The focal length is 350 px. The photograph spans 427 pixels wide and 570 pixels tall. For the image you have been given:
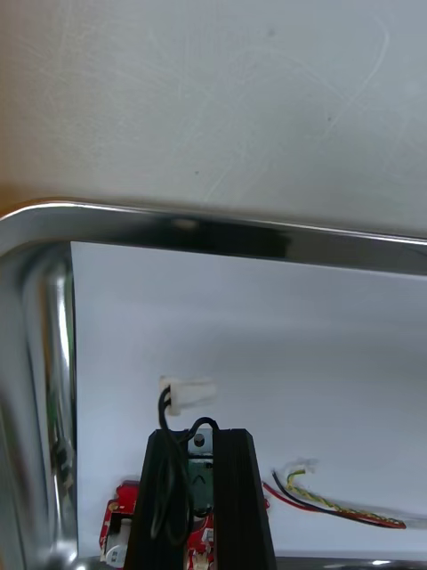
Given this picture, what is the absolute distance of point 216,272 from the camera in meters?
0.14

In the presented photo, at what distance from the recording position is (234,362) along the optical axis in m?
0.16

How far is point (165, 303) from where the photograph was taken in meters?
0.14

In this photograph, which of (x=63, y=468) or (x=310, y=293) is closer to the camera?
(x=310, y=293)

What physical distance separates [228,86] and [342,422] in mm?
163

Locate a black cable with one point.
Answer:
(162, 418)

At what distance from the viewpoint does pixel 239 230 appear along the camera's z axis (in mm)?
101

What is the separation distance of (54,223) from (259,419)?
0.13m

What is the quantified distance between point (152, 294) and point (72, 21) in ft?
0.30

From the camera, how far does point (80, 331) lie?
5.65 inches

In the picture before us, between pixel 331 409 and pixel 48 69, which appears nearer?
pixel 48 69

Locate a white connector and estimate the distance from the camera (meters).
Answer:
[188,393], 0.161 meters

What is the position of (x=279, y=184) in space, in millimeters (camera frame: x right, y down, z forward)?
(27, -33, 127)

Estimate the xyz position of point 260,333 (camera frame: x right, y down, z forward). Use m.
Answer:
(0.024, 0.024, 0.150)

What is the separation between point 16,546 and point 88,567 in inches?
2.55

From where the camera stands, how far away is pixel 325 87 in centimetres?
11.5

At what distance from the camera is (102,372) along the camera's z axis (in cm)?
15.3

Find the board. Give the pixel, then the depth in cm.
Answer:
(119,525), 18.0 cm

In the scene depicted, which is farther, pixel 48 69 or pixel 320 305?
pixel 320 305

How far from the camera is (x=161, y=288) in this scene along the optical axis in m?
0.14
